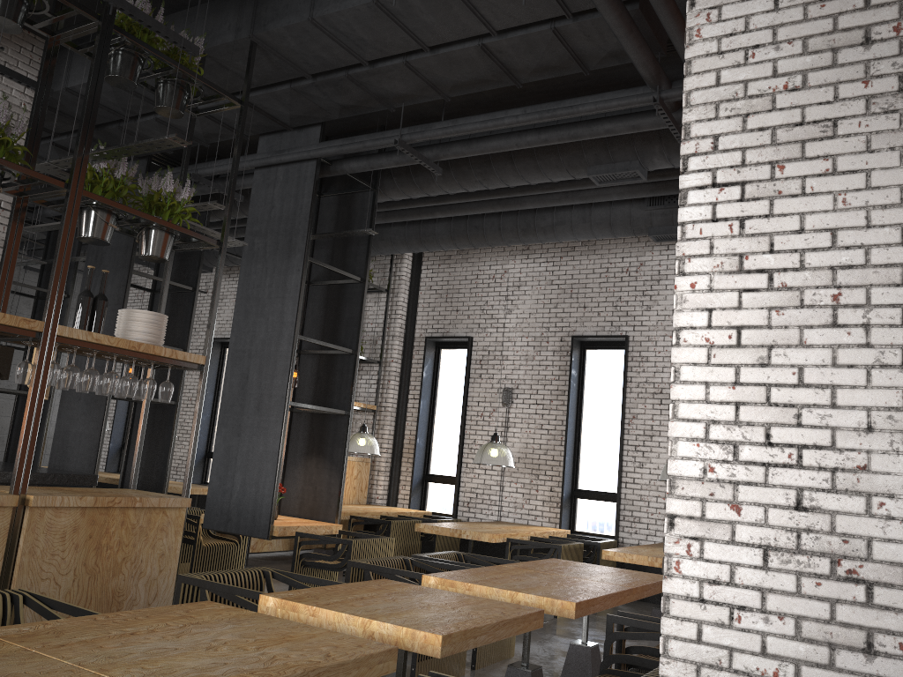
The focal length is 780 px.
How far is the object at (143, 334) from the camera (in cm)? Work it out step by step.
Edges: (113, 334), (165, 335)
Physical size ≈ 36.0 cm
Size in the image = √((165 - 113)² + (335 - 334)²) = 52 px
Distance from the camera = focal length · physical size / size in the image = 780 · 36.0 / 52 = 540.0 cm
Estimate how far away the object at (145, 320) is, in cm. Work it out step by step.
Edges: (117, 319), (167, 319)
Physical size ≈ 35.9 cm
Size in the image = 167 - 117 = 50 px
Distance from the camera = focal length · physical size / size in the image = 780 · 35.9 / 50 = 560.0 cm
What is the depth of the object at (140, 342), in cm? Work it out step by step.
Edges: (128, 339), (164, 339)
Physical size ≈ 24.7 cm
Size in the image = 164 - 128 = 36 px
Distance from the camera = focal length · physical size / size in the image = 780 · 24.7 / 36 = 535.2 cm
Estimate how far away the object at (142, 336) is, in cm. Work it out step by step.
Edges: (114, 335), (165, 334)
Physical size ≈ 35.6 cm
Size in the image = √((165 - 114)² + (335 - 334)²) = 51 px
Distance from the camera = focal length · physical size / size in the image = 780 · 35.6 / 51 = 544.5 cm
